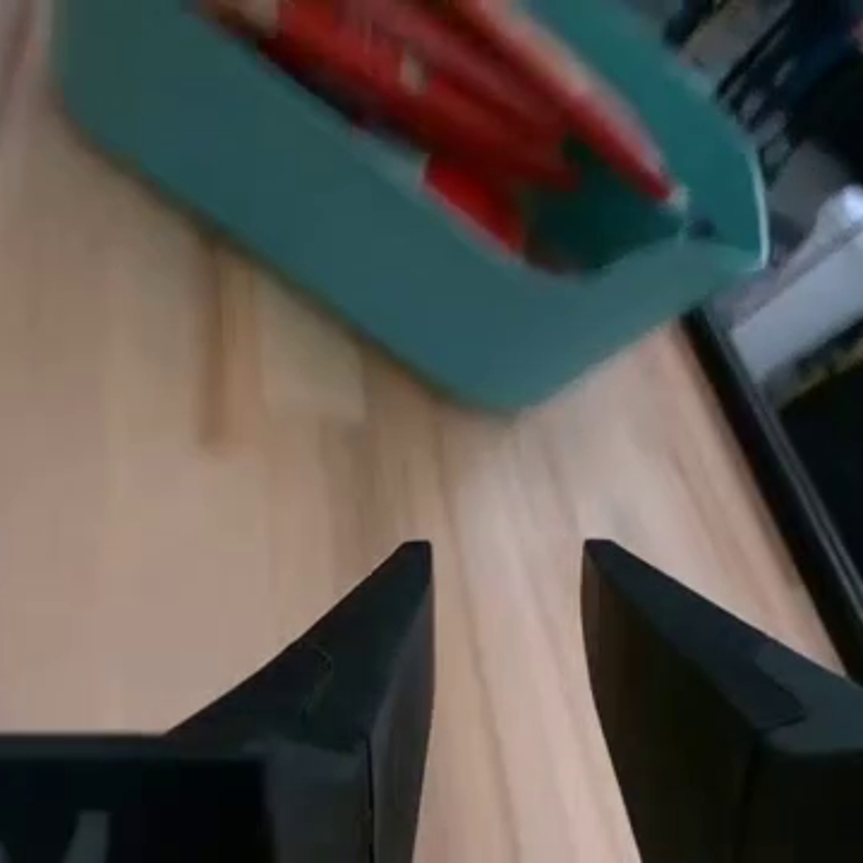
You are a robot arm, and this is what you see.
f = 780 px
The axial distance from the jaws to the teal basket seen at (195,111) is 19 centimeters.
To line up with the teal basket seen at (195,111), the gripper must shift left.
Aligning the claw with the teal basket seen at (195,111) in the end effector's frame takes 9 centimeters left and 7 centimeters up.
